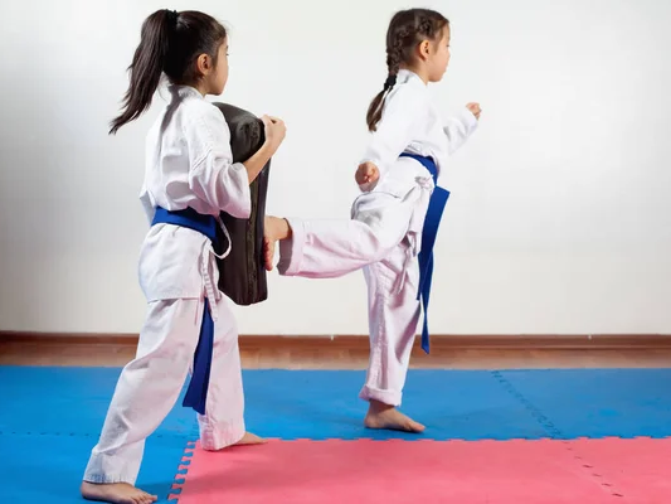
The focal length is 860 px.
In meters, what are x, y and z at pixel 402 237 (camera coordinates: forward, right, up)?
(3.11, 0.24, 0.05)

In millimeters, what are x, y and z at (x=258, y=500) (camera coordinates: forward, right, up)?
(2560, -230, -744)

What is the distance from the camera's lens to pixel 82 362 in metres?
4.70

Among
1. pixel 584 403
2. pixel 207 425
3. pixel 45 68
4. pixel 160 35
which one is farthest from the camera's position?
pixel 45 68

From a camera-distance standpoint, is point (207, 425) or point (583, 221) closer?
point (207, 425)

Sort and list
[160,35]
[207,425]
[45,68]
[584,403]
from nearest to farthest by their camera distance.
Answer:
[160,35]
[207,425]
[584,403]
[45,68]

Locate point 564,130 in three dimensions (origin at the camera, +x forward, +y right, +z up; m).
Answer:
(5.14, 1.37, 0.73)

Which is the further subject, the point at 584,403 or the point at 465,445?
the point at 584,403

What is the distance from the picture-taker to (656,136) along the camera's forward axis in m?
5.16

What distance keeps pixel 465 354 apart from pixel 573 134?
147 centimetres

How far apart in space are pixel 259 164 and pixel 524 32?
9.89ft

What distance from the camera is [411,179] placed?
324 centimetres

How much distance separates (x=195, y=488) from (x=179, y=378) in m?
0.37

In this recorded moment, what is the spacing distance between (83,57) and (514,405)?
10.3 feet

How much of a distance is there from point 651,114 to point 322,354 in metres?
2.43

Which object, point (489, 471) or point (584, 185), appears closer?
point (489, 471)

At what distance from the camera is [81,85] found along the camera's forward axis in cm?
502

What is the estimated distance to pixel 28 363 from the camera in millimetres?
4641

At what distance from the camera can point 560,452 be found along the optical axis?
10.2ft

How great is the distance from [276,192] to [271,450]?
2.28m

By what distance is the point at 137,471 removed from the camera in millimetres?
2593

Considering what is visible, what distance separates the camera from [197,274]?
8.42 ft

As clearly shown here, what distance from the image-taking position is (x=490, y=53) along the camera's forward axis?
16.6 feet
